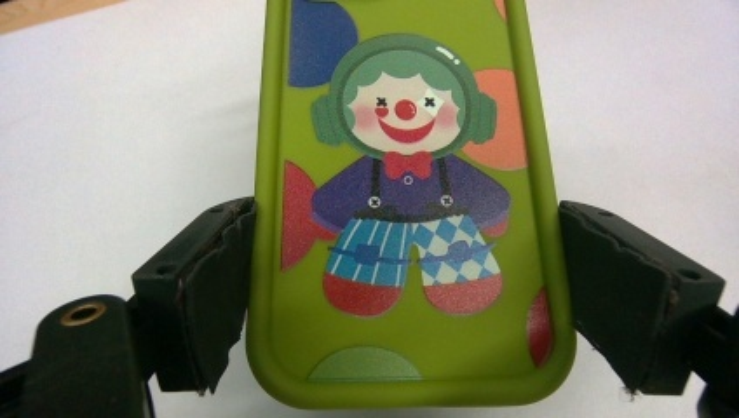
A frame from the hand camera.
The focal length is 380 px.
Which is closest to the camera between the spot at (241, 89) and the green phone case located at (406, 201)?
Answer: green phone case located at (406, 201)
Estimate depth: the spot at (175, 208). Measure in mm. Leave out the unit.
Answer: 193
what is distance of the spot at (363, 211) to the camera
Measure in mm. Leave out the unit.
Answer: 85
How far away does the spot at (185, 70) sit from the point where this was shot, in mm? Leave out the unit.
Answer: 245
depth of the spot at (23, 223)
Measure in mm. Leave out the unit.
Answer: 196
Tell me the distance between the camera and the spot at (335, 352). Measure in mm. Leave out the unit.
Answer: 78
